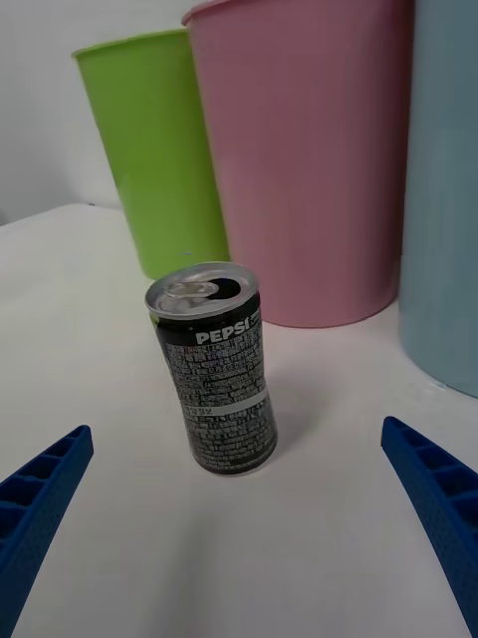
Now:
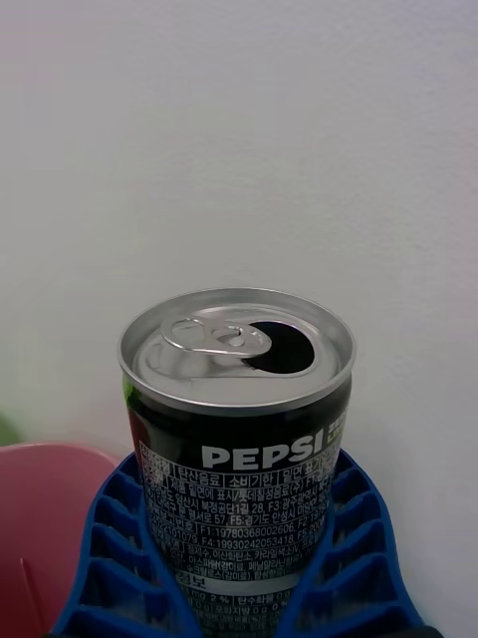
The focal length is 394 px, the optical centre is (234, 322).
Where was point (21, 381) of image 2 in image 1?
out of view
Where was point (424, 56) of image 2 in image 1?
out of view
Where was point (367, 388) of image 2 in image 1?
out of view
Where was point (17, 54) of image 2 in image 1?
out of view
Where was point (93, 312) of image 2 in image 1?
out of view
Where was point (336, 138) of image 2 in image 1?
out of view
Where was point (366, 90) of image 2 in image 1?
out of view
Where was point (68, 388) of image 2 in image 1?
out of view
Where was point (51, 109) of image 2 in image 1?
out of view
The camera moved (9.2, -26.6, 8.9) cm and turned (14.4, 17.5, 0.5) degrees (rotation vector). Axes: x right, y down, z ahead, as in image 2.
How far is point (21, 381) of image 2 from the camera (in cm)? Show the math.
Same point in image 1: out of view, so can't triangulate
Depth: about 32.8 cm
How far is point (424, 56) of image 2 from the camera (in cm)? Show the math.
Same point in image 1: out of view, so can't triangulate
Depth: about 14.7 cm
